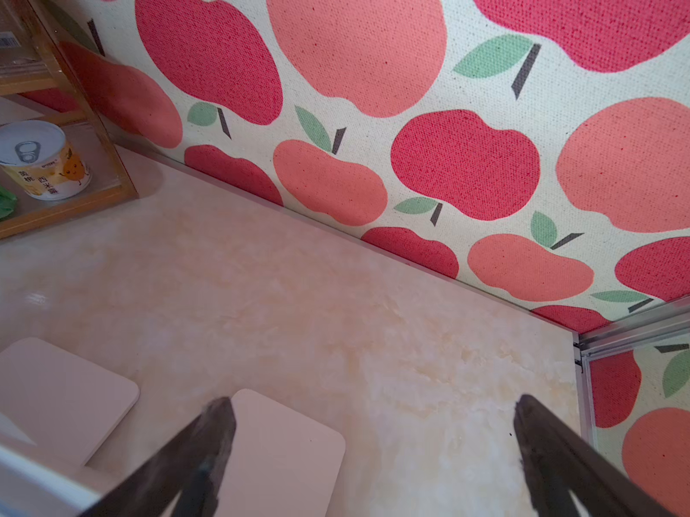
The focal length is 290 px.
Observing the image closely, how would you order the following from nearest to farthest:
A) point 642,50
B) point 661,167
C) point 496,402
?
point 642,50, point 661,167, point 496,402

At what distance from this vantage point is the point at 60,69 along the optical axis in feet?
1.161

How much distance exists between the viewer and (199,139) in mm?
494

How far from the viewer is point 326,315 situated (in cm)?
43.6

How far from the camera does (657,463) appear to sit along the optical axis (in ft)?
1.217

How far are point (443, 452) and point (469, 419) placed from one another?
5.7 cm

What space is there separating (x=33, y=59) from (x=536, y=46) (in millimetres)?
535

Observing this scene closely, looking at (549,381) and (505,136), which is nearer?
(505,136)

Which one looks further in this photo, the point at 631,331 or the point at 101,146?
the point at 101,146

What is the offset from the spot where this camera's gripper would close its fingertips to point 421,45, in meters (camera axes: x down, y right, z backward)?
(-0.251, 0.069, -0.188)

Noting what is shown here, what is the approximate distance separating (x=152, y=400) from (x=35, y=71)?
368 millimetres

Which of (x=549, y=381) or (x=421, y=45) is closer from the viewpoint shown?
(x=421, y=45)

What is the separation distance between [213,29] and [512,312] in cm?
57.9

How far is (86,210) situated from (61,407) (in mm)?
244

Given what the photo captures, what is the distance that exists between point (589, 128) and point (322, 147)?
0.323m

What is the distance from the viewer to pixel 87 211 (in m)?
0.447

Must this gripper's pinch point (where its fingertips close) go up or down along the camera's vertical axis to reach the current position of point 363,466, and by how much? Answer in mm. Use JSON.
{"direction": "down", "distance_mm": 187}

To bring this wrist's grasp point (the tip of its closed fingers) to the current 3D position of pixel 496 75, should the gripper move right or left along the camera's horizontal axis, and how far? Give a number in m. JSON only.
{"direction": "right", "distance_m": 0.146}

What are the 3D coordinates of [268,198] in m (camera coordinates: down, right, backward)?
(-0.103, -0.136, -0.544)

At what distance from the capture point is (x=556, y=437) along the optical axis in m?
0.074

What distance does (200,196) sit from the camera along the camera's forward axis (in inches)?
19.65

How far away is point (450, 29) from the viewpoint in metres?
0.266

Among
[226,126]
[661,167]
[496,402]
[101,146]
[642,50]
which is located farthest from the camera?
[101,146]

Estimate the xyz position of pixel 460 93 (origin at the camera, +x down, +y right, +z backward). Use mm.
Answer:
(-169, 128, -302)

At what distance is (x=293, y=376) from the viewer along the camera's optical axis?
39.2 centimetres

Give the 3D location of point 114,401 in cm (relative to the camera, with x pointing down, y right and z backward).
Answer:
(14.7, -25.3, -35.2)

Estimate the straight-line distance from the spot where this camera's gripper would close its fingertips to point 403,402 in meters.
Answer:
0.336
